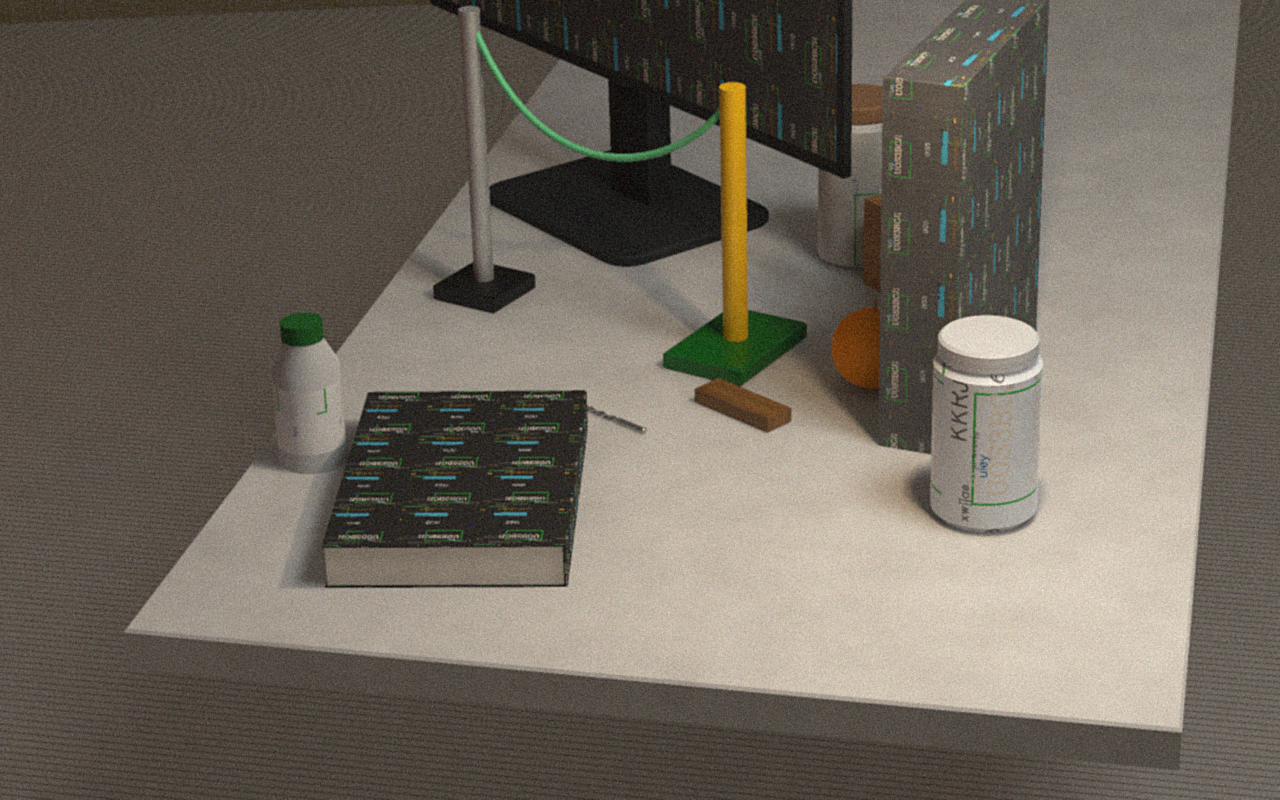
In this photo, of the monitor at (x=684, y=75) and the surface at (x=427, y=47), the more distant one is the surface at (x=427, y=47).
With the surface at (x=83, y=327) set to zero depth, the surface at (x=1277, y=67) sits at 2.7 feet.
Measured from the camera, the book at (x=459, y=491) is 6.0 feet away.
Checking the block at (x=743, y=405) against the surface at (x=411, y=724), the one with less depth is the block at (x=743, y=405).
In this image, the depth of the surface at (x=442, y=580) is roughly 5.8 feet.
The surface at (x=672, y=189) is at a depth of 7.8 feet.
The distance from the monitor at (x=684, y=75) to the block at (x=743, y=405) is 1.2 feet.
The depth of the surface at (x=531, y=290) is 7.3 feet.
